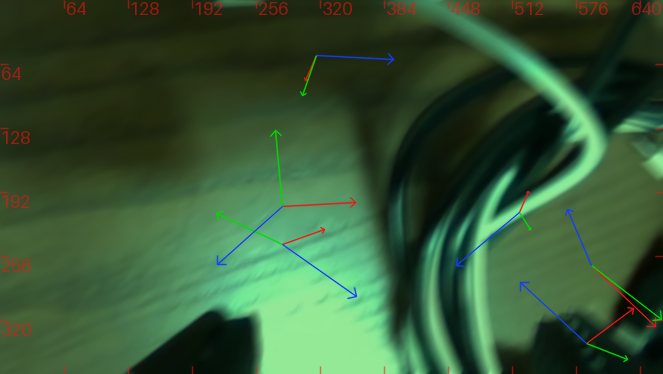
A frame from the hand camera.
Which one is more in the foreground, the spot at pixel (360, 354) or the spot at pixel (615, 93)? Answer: When the spot at pixel (360, 354) and the spot at pixel (615, 93) are compared by distance to the camera, the closer is the spot at pixel (615, 93).
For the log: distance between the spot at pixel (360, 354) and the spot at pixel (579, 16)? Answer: Going straight from the spot at pixel (360, 354) to the spot at pixel (579, 16) covers 106 millimetres.
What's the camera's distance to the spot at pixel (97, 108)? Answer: The camera sees the spot at pixel (97, 108) at a depth of 122 millimetres.
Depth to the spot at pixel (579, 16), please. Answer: Looking through the camera, the spot at pixel (579, 16) is about 138 millimetres away.
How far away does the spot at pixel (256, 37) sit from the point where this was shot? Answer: The photo places the spot at pixel (256, 37) at a depth of 124 millimetres.
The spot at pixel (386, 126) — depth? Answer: The spot at pixel (386, 126) lies at roughly 135 millimetres from the camera.
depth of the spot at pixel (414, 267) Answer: Along the camera's viewing axis, the spot at pixel (414, 267) is 132 millimetres out.
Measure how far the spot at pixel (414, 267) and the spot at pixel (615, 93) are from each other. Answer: The distance of the spot at pixel (414, 267) from the spot at pixel (615, 93) is about 63 millimetres.
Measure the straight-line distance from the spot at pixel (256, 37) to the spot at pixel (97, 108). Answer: A string stretched from the spot at pixel (256, 37) to the spot at pixel (97, 108) would measure 36 millimetres.
